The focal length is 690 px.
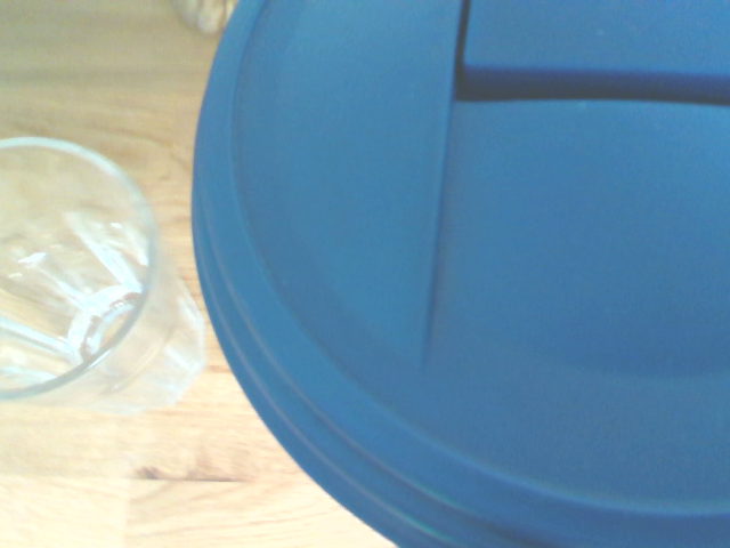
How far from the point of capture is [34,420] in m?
0.332

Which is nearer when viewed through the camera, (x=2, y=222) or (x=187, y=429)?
(x=2, y=222)

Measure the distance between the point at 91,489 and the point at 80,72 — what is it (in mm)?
220

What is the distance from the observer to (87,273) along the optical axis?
315 millimetres

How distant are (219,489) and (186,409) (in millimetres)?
41

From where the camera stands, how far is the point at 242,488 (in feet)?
1.079

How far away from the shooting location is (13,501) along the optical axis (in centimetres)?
32.3

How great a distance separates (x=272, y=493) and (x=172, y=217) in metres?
0.149

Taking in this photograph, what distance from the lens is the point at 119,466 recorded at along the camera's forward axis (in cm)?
32.9

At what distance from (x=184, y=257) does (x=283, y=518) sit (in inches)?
5.47

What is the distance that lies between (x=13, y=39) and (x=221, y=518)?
0.281 meters

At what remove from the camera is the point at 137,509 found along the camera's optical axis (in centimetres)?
32.5

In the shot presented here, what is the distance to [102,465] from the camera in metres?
0.329

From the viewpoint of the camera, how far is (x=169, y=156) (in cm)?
37.2

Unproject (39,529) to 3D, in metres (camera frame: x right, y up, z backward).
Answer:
(-0.150, -0.120, -0.320)

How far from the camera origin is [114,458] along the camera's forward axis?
330 mm

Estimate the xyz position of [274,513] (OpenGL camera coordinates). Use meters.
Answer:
(-0.043, -0.115, -0.326)

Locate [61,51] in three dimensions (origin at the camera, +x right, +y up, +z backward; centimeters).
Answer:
(-16.8, 11.9, -38.5)

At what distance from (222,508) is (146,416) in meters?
0.057

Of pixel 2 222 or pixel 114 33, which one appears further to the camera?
pixel 114 33
